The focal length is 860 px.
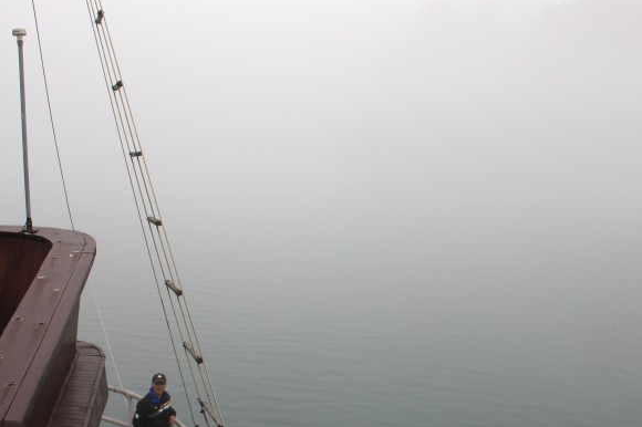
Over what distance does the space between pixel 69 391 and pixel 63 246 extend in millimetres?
1457

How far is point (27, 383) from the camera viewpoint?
4215 millimetres

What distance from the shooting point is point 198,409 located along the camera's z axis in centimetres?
2733

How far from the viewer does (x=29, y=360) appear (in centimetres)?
450

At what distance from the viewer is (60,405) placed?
579 centimetres

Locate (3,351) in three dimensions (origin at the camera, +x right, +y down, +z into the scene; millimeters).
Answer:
(-1659, 727, 4580)

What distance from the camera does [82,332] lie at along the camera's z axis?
3808 centimetres

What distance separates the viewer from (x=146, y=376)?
31.2 metres

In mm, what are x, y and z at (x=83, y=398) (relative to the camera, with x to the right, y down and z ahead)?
(-1628, 1279, 5951)

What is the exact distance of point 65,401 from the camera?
5.90 m

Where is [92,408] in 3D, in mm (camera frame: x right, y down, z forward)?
(-1520, 1306, 5763)

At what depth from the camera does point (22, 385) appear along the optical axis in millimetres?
4172

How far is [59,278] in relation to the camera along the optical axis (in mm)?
6048
